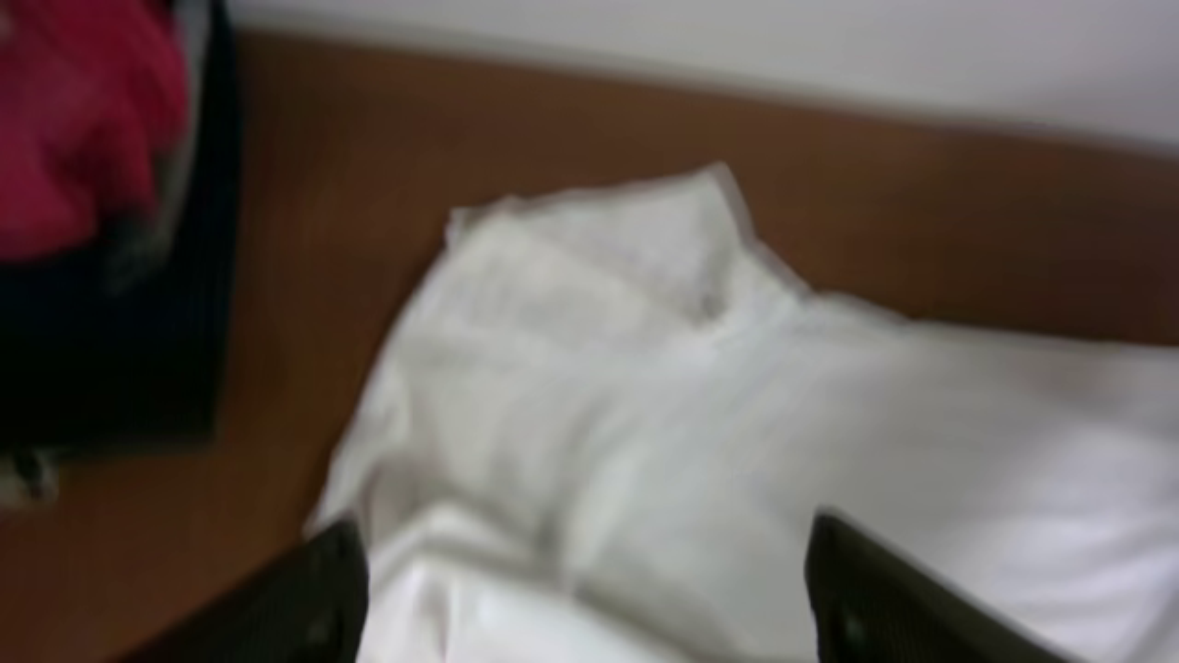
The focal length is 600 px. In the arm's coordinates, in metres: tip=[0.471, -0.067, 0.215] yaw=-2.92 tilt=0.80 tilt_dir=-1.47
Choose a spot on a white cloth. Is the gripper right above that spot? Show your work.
White cloth: pixel (632, 402)
Where the gripper would land: (537, 540)
Offset right in the image ≈ 0.050 m
Offset up in the image ≈ 0.074 m
Image right, in the arm's axes = (cos(yaw), sin(yaw)) = (cos(-2.92), sin(-2.92)) = (-0.976, -0.220)
Image up, in the arm's axes = (-sin(yaw), cos(yaw)) = (0.220, -0.976)
Move = offset right × image right + offset up × image up = 0.050 × (-0.976, -0.220) + 0.074 × (0.220, -0.976) = (-0.033, -0.083) m
Goal = tip + move = (0.471, -0.067) + (-0.033, -0.083) = (0.438, -0.150) m
Length of the move = √((-0.033)² + (-0.083)²) = 0.089 m
Lined up (within 0.02 m)? 0.089 ≥ 0.02, so no
